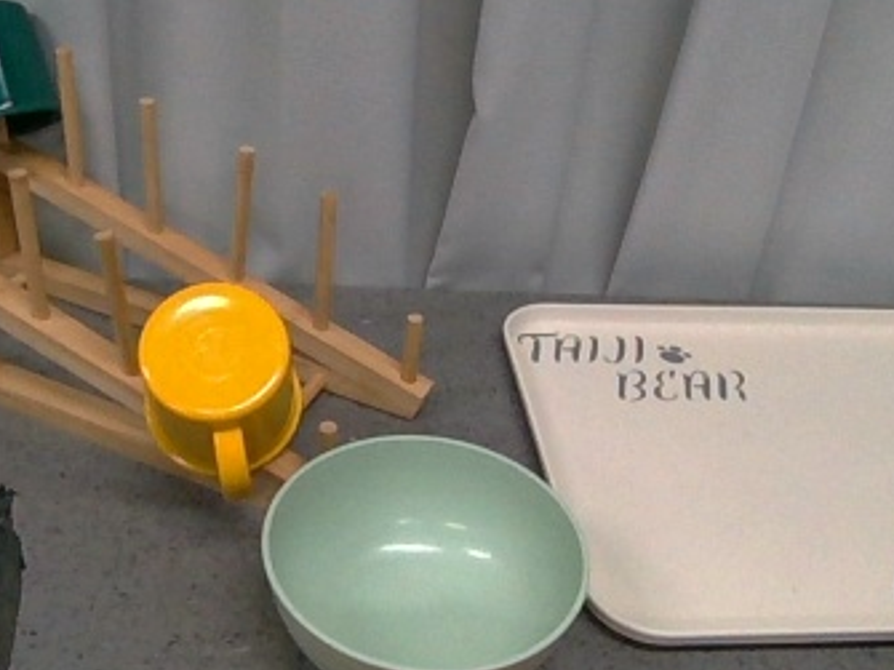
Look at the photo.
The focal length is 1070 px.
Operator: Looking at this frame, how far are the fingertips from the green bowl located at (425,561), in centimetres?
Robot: About 40.6cm
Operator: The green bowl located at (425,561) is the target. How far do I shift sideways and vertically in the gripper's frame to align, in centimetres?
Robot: Right 2.2cm, then down 26.8cm
